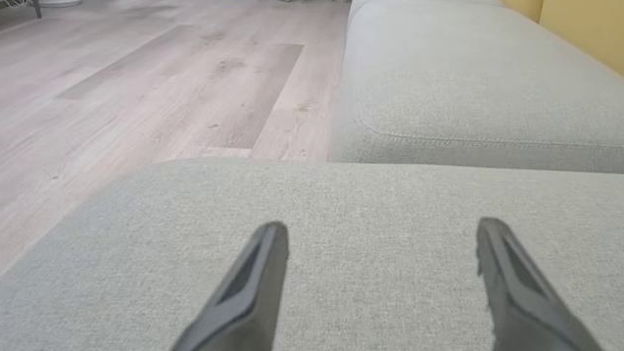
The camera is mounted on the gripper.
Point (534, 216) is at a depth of 0.377 m.
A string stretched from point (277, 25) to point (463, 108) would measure 2.388 m.
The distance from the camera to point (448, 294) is 0.296 m.
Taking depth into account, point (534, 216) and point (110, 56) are 2.166 m apart.
